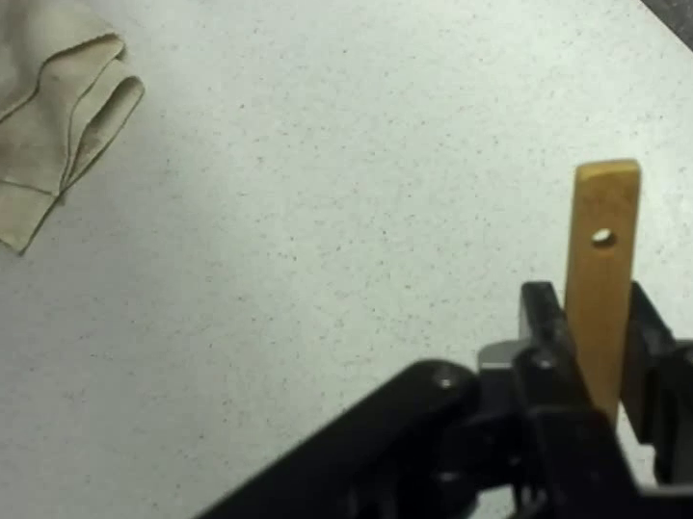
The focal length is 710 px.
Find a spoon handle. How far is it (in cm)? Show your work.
Location: (600, 270)
Edge pixels: (565, 286), (630, 292)
Span in the image = sqrt((630 - 565)^2 + (292 - 286)^2) = 65 px
Real span ≈ 1.3 cm
Depth = focal length * real span / span in the image = 710 * 1.3 / 65 = 14.2 cm
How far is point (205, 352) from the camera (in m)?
0.373
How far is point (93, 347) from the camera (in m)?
0.391
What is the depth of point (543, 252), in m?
0.348
